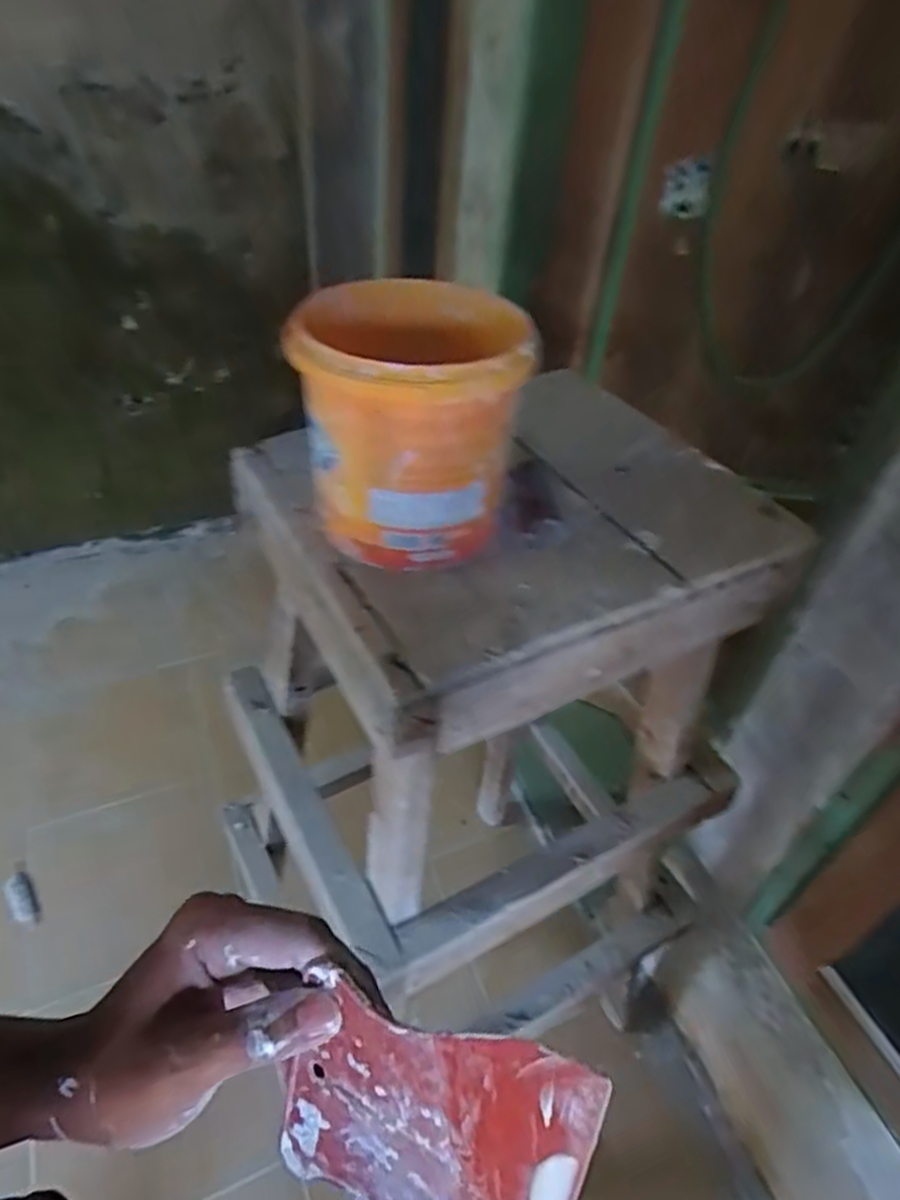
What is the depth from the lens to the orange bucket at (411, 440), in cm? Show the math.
Opposite edges: (409, 279), (409, 568)
Actual size across the view ~ 21.5 cm
Apparent size = 568 - 279 = 289 px
Focal length ~ 690 px
Depth = focal length * actual size / apparent size = 690 * 21.5 / 289 = 51.3 cm
